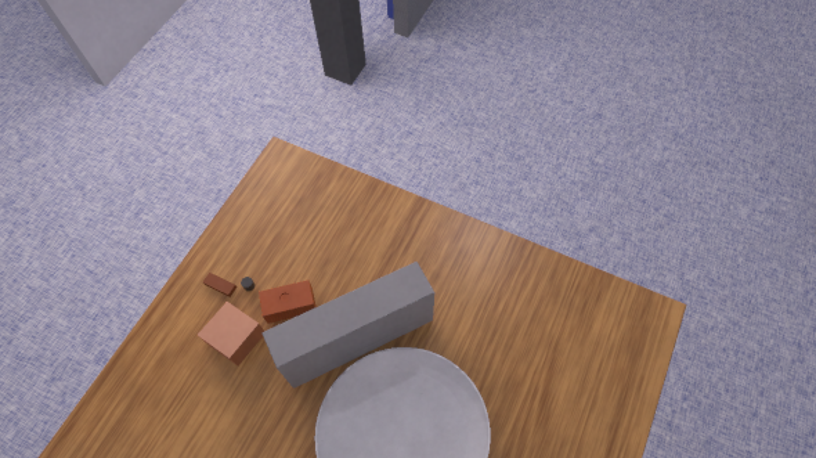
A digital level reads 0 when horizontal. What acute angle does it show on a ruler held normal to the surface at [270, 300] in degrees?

90

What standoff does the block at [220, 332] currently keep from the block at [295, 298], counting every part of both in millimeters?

12

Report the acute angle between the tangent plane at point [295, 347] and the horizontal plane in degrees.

1

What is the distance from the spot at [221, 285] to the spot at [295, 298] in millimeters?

124

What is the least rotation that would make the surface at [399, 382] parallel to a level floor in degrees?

0

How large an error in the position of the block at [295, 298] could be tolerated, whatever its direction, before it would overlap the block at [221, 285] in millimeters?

48

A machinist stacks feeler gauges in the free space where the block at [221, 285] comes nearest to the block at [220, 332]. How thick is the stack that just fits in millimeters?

26

